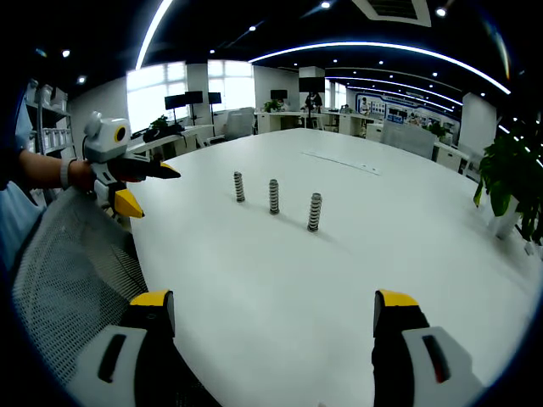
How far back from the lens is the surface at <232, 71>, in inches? The surface at <232, 71> sits about 159.2 inches away.
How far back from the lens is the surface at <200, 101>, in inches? It's roughly 148.5 inches from the lens.
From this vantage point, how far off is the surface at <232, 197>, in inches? Maybe 14.1 inches.
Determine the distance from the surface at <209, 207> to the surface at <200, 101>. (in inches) It comes to 189.8 inches.
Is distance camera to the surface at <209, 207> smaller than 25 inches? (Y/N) Y
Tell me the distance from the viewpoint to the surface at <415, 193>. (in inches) The surface at <415, 193> sits about 14.2 inches away.
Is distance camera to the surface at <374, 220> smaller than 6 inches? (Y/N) N
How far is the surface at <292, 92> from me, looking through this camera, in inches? Close to 225.8 inches.
